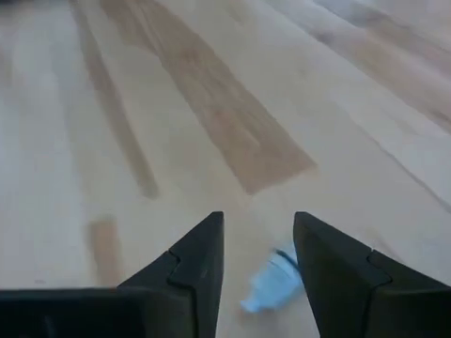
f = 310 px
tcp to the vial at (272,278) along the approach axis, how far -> About 0.8 centimetres
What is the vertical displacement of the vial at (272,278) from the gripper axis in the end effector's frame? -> 3.1 centimetres down
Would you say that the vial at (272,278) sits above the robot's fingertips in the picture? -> No
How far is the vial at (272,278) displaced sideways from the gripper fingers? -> 0.7 centimetres right
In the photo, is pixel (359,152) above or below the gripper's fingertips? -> Above
